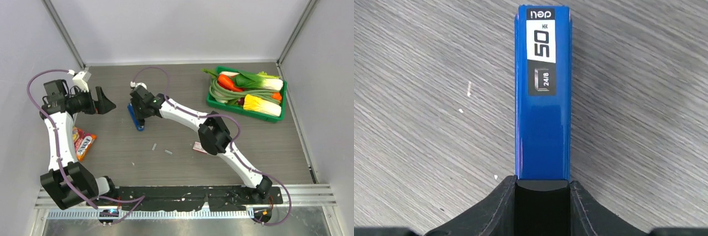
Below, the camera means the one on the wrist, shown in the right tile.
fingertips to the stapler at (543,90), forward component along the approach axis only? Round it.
About 2cm.
